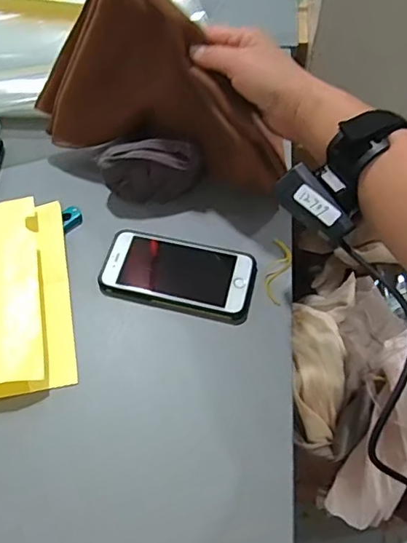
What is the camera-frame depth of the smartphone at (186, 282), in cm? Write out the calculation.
Opposite edges: (106, 257), (253, 291)
Physical size across the view: about 14.3 cm
Apparent size = sqrt((253 - 106)^2 + (291 - 257)^2) = 151 px
Focal length: about 520 px
Depth = focal length * physical size / apparent size = 520 * 14.3 / 151 = 49.2 cm
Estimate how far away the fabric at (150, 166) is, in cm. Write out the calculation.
Opposite edges: (99, 171), (203, 168)
Physical size across the view: about 10.6 cm
Apparent size = sqrt((203 - 99)^2 + (171 - 168)^2) = 104 px
Depth = focal length * physical size / apparent size = 520 * 10.6 / 104 = 53.0 cm
